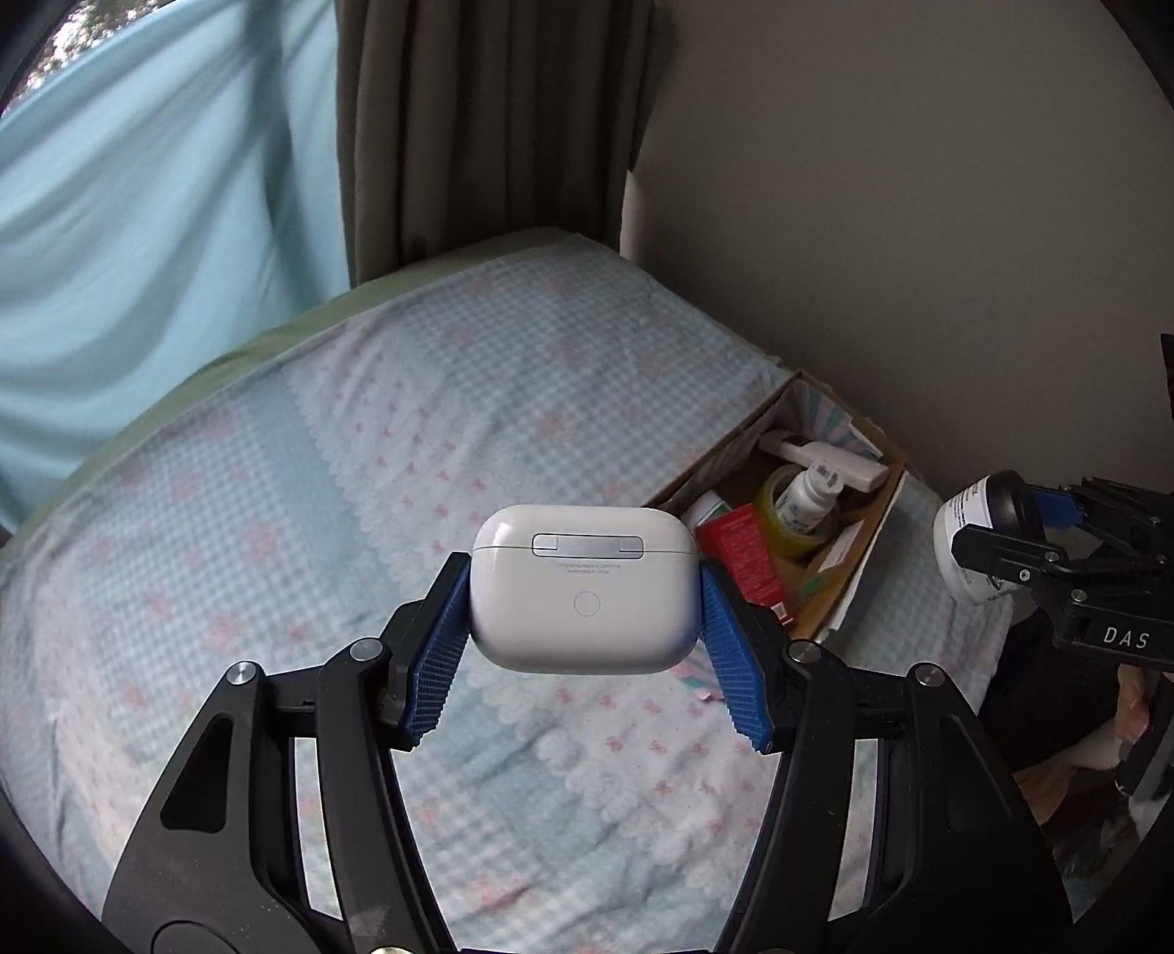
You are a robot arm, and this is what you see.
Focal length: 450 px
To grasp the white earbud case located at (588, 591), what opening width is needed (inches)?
2.1
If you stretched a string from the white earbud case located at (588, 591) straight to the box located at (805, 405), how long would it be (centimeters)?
48.4
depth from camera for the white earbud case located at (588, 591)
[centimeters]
9.9
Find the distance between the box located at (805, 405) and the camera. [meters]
0.497
